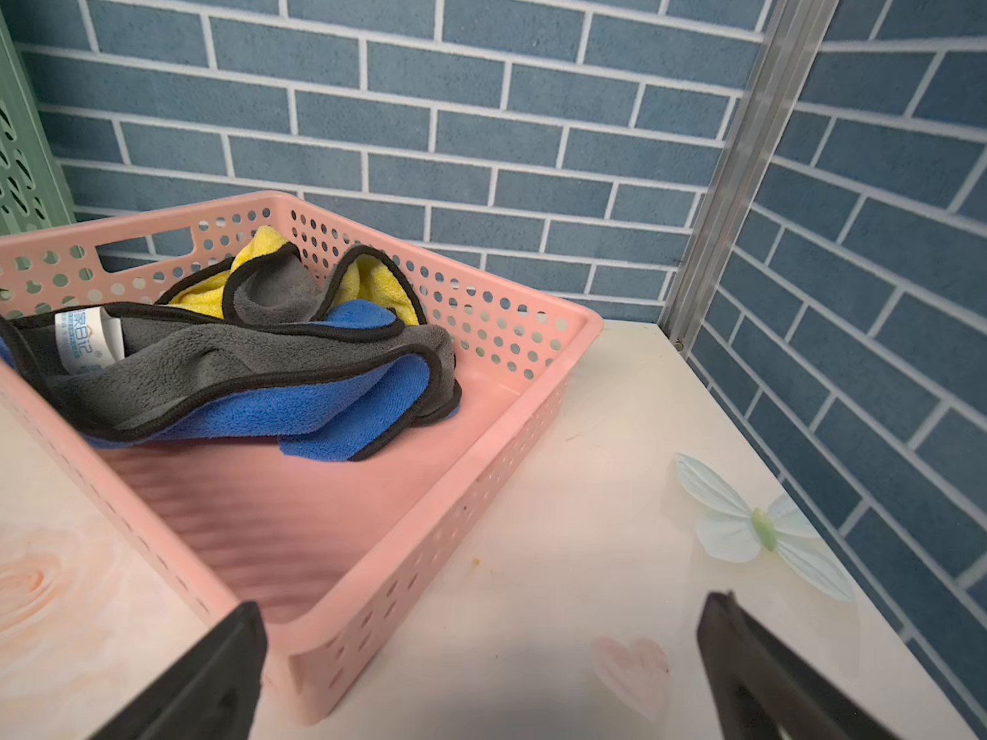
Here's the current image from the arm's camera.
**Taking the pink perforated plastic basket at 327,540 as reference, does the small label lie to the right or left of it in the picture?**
left

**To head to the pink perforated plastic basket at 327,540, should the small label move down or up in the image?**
down

